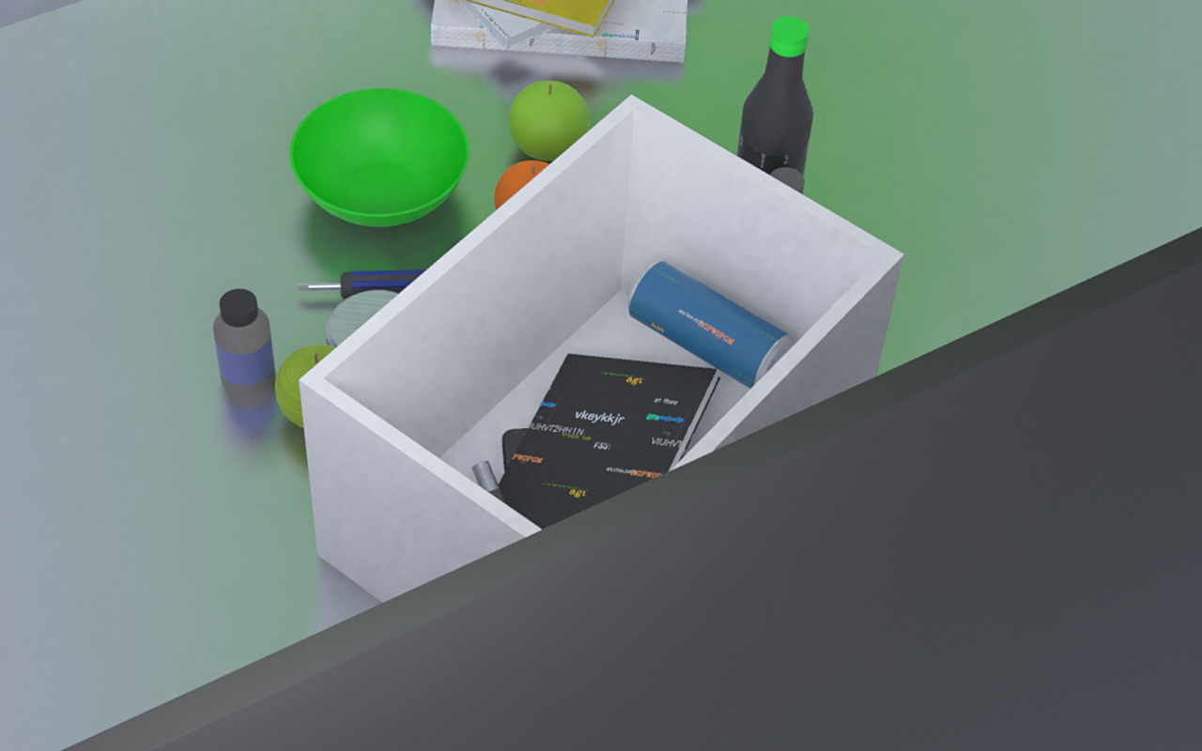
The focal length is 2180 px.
the bottle @ [243, 344] or the point at [871, 87] farther away - The point at [871, 87].
the bowl @ [379, 156] → the bottle @ [243, 344] length - 0.3 m.
the point at [432, 406] camera distance - 1.7 m.
depth of the book @ [604, 434] - 1.7 m.
the bowl @ [379, 156] camera depth - 2.0 m.
depth order the point at [739, 171] vs the point at [350, 93] - farther - The point at [350, 93].
